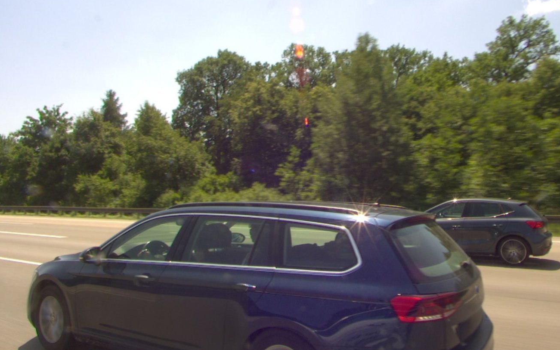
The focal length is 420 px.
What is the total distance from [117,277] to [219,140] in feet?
160

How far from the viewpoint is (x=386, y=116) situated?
2699 cm

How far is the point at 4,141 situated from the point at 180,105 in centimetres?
2520

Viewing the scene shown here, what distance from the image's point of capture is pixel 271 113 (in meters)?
43.3

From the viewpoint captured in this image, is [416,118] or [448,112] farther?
[416,118]

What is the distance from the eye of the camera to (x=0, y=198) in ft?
177

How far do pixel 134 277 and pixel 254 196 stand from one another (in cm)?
2792

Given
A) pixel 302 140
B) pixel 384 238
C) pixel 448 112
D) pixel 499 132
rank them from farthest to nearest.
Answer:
pixel 302 140, pixel 448 112, pixel 499 132, pixel 384 238

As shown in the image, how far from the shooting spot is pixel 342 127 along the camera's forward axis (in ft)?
90.3

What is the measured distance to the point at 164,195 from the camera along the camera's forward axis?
36.4 metres

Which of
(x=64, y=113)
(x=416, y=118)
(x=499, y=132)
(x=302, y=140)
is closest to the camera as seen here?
(x=499, y=132)

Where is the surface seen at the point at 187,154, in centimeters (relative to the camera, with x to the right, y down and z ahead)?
(-850, -183, 4014)

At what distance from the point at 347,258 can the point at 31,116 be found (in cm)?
6087

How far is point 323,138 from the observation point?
2819 cm

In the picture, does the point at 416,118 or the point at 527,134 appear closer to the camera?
the point at 527,134

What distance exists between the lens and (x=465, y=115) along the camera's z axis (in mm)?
32871

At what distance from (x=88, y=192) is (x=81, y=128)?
826cm

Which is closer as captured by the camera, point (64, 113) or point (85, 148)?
point (85, 148)

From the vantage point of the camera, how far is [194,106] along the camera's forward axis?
2218 inches

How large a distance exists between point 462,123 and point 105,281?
35.9 metres

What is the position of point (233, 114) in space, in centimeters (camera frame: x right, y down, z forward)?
(-478, -616, 4559)

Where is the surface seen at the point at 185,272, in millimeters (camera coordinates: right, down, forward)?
(-688, 692, 3138)

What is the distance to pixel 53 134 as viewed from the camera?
58974 mm
